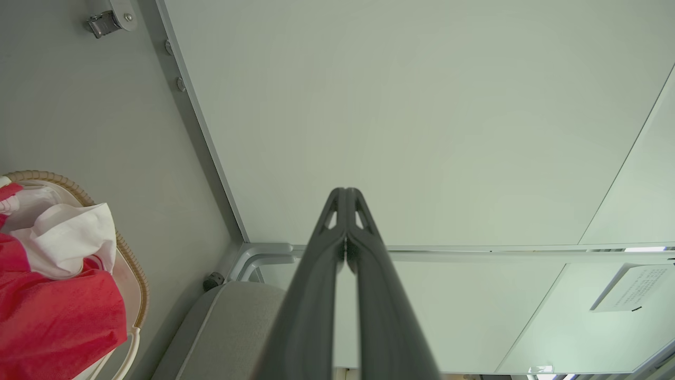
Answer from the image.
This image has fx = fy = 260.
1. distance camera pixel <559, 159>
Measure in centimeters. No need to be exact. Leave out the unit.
51
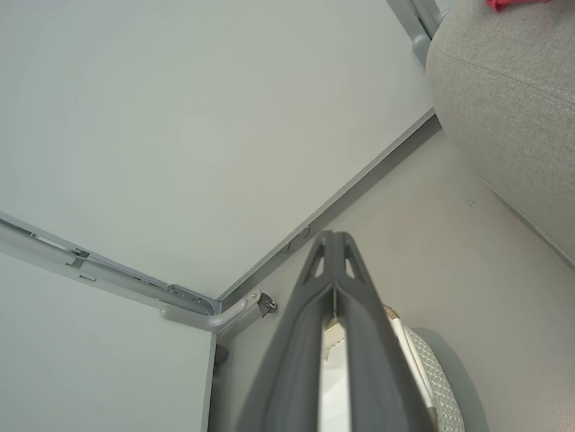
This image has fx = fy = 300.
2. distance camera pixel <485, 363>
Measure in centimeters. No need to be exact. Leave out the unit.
40
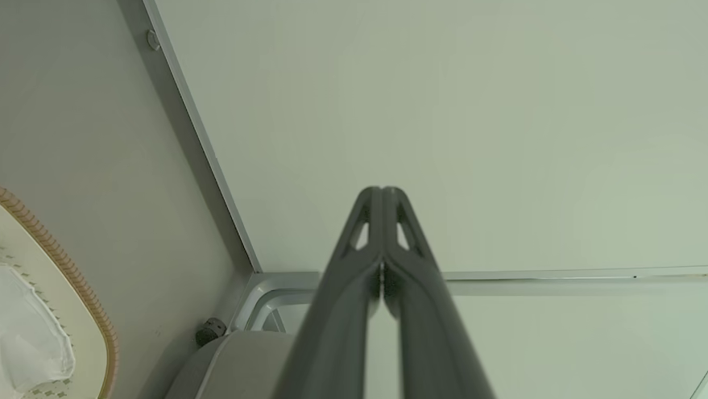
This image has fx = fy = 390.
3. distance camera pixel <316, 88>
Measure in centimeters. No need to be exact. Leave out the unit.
70
